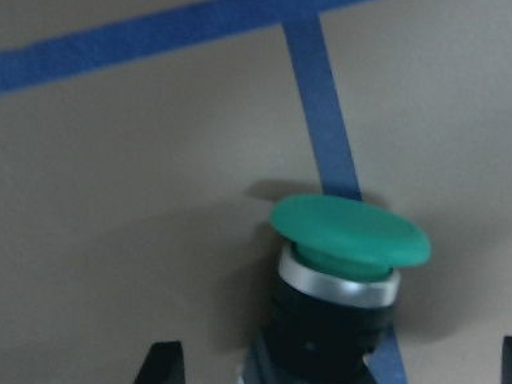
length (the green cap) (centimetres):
3.8
